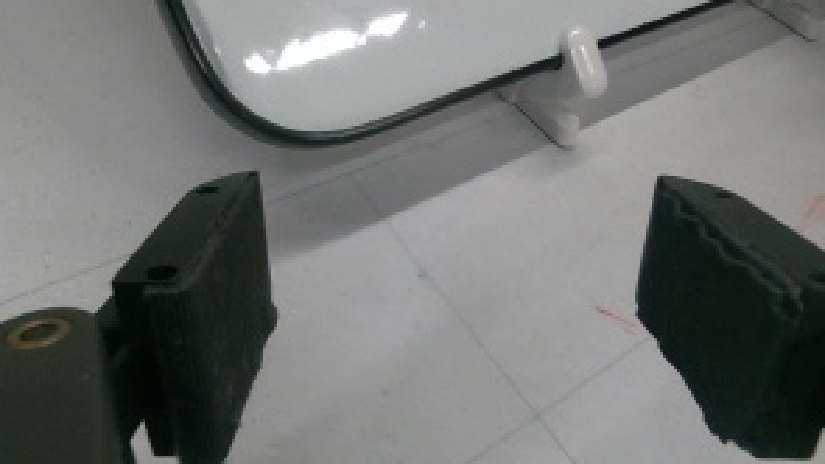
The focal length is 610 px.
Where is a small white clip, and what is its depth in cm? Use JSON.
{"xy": [549, 93], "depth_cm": 20.4}
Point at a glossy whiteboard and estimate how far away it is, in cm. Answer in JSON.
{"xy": [348, 29], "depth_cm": 15.5}
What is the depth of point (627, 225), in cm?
19.9
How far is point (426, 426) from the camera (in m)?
0.147
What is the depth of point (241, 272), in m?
0.095
